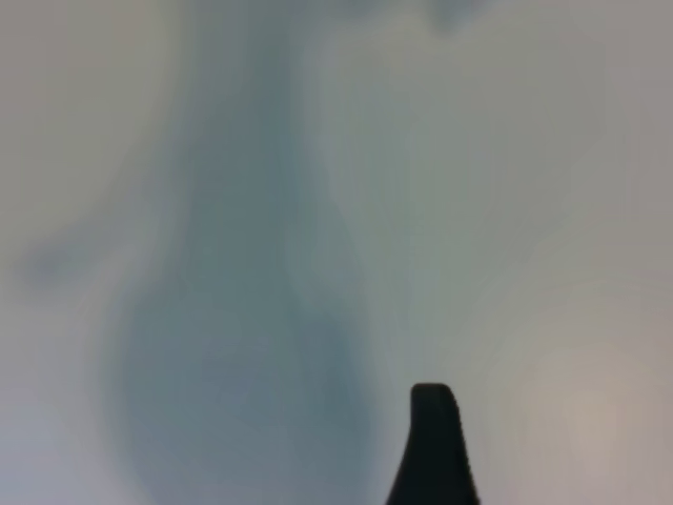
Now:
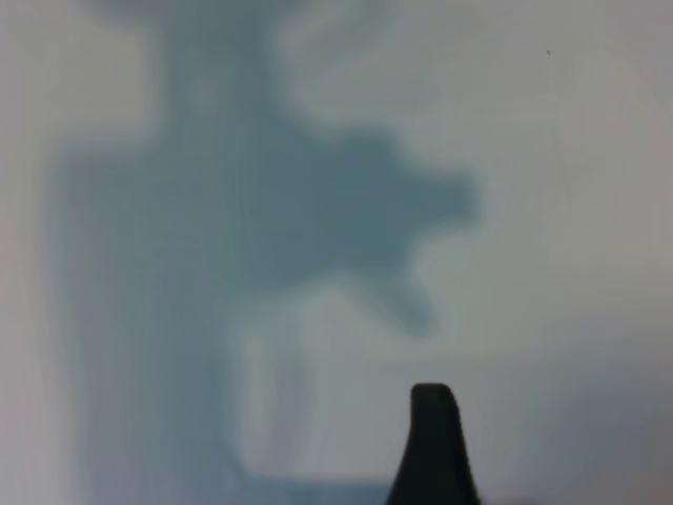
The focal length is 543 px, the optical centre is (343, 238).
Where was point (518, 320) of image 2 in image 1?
out of view
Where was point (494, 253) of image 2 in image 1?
out of view
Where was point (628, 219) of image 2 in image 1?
out of view
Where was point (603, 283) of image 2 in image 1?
out of view
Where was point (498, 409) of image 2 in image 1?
out of view
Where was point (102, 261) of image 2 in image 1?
out of view
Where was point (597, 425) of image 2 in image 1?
out of view
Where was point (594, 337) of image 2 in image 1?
out of view
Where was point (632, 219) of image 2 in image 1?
out of view
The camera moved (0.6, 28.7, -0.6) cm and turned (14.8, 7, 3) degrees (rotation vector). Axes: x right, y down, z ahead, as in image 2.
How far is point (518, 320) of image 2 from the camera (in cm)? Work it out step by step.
Match in image 1: out of view, so can't triangulate
Depth by eye ≈ 27.6 cm
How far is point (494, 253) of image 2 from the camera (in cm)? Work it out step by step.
Match in image 1: out of view, so can't triangulate
Depth by eye ≈ 27.7 cm
